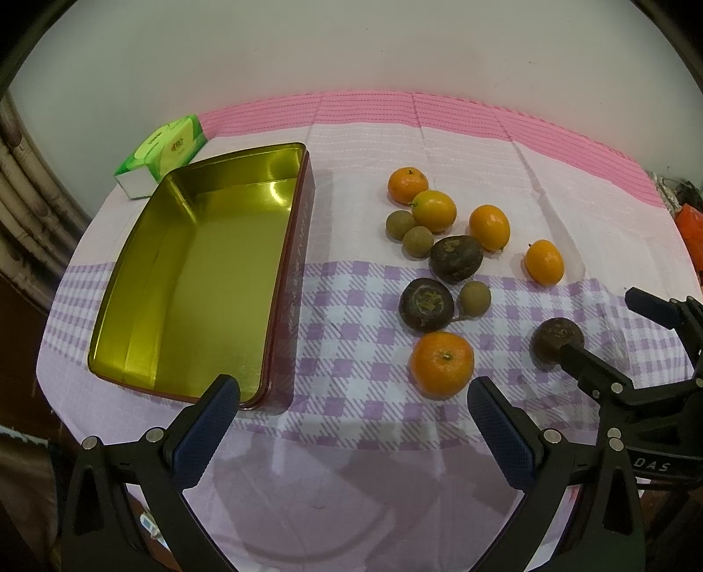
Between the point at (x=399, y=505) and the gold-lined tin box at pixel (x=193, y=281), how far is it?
Looks like 24.3 centimetres.

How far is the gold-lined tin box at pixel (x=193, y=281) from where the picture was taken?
Maybe 22.0 centimetres.

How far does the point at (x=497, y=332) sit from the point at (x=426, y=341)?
The distance is about 7.0 centimetres.

